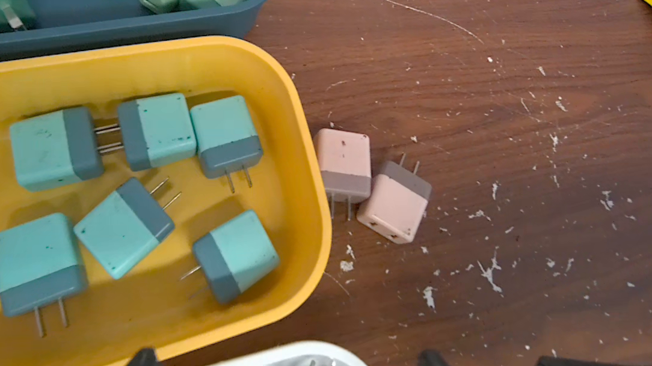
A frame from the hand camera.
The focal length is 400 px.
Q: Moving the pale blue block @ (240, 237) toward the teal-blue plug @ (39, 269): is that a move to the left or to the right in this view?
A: left
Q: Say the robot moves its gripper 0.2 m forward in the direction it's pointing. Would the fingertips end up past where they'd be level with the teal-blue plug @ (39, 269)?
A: Yes.
